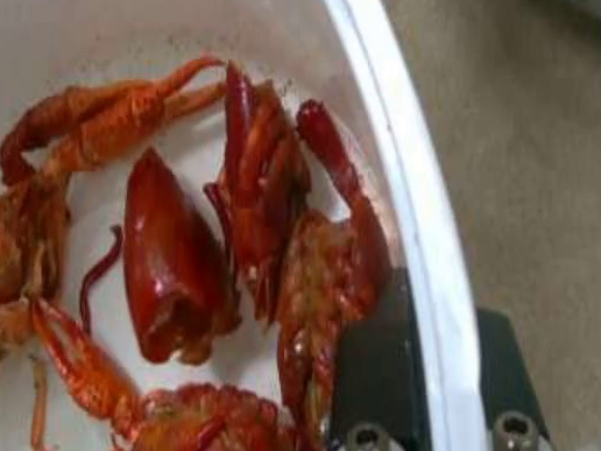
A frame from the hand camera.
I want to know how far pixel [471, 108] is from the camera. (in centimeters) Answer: Approx. 69.5 cm
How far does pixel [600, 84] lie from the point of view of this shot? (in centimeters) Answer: Approx. 63.3 cm
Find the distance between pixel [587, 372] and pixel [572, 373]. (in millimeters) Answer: Approx. 17 mm
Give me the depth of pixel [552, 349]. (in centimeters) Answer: Approx. 62.7 cm
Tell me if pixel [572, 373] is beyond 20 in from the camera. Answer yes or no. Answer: Yes
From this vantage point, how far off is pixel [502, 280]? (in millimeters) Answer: Approx. 659 mm
